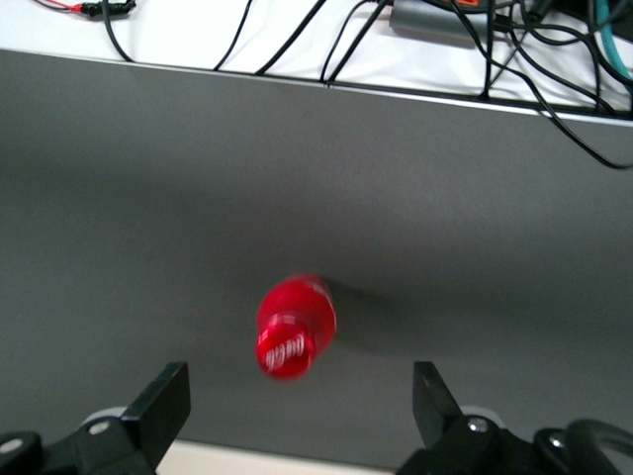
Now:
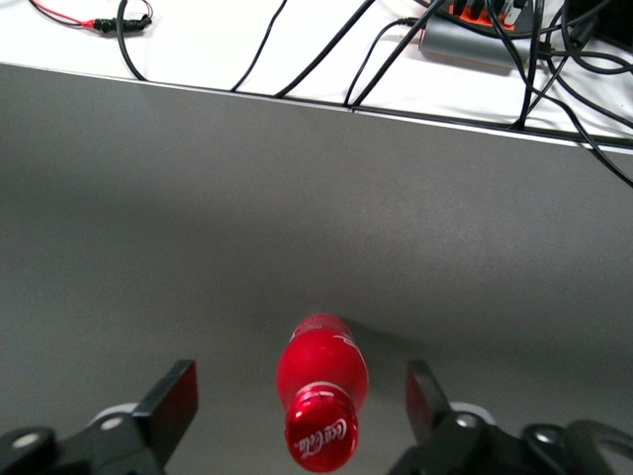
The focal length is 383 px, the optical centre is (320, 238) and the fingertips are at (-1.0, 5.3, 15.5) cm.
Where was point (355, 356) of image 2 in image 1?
[322, 300]
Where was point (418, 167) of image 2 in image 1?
[390, 138]
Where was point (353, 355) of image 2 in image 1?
[320, 299]
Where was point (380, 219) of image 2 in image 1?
[354, 186]
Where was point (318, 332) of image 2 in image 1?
[295, 283]
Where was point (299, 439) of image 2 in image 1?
[266, 352]
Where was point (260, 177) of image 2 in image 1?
[243, 151]
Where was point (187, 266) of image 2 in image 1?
[178, 234]
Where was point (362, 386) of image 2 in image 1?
[329, 326]
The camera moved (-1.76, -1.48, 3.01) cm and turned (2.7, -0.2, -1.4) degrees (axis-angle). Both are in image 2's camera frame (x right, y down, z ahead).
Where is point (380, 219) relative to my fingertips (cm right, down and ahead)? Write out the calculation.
In image 1: (354, 186)
Lens distortion: small
With the camera's turn undone = (354, 186) rotated by (-2.7, 0.2, 1.4) degrees = (356, 205)
Parallax in x = 356 - 380 = -24 px
Pixels from centre = 356 - 320 = 36 px
Depth = (focal length * move right - pixels from centre * move ahead) / parallax = (383 * (-1.76) - 36 * 3.01) / (-24) = (-674.08 - 108.36) / (-24) = -782.44 / (-24) = 32.6 cm
Right of the camera = (x - centre x) * depth / focal length = (380 - 320) * 32.6 / 383 = 5.1 cm
Down from the camera = (y - centre y) * depth / focal length = (219 - 238) * 32.6 / 383 = -1.6 cm
Offset = (right, down, depth) - fingertips = (5.1, -1.6, 32.6) - (-1.0, 5.3, 15.5) = (6.1, -6.9, 17.1) cm
Between the fingers? no
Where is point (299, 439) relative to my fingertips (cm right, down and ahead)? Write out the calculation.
In image 1: (266, 352)
Lens distortion: small
With the camera's turn undone = (266, 352) rotated by (-2.7, 0.2, 1.4) degrees = (264, 371)
Parallax in y = 371 - 439 = -68 px
Pixels from centre = 371 - 238 = 133 px
Depth = (focal length * move down - pixels from centre * move ahead) / parallax = (383 * (-1.48) - 133 * 3.01) / (-68) = (-566.84 - 400.33) / (-68) = -967.17 / (-68) = 14.2 cm
Right of the camera = (x - centre x) * depth / focal length = (299 - 320) * 14.2 / 383 = -0.8 cm
Down from the camera = (y - centre y) * depth / focal length = (439 - 238) * 14.2 / 383 = 7.5 cm
Offset = (right, down, depth) - fingertips = (-0.8, 7.5, 14.2) - (-1.0, 5.3, 15.5) = (0.2, 2.2, -1.3) cm
Between the fingers? no
